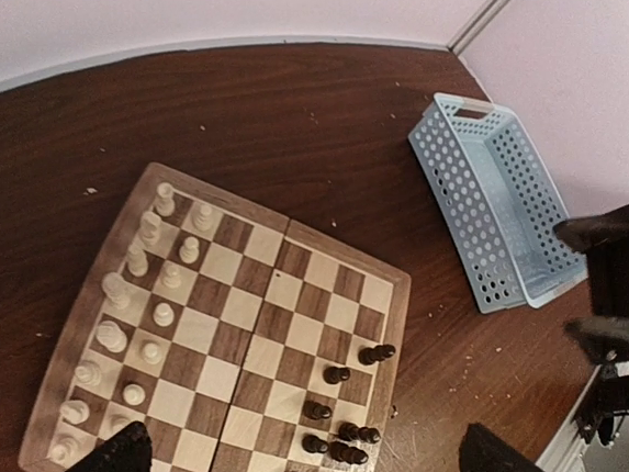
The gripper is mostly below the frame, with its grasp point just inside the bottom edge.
Query: how far ahead along the gripper direction is the board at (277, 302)
I need it in inches. Digits only.
Result: 8.2
Query: Does the hand's line of travel pass the board at a distance of 1.5 in or less?
Result: no
